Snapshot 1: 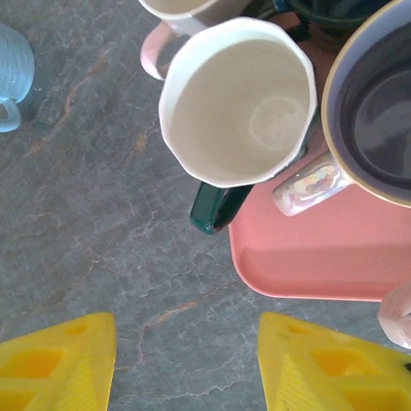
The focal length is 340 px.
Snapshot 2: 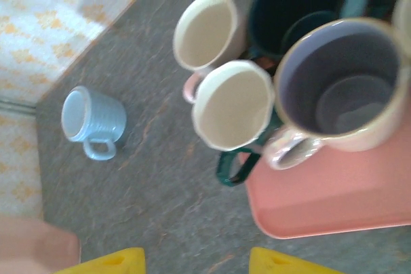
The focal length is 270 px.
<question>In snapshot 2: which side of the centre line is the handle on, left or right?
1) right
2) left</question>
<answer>1</answer>
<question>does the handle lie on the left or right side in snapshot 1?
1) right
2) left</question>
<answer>1</answer>
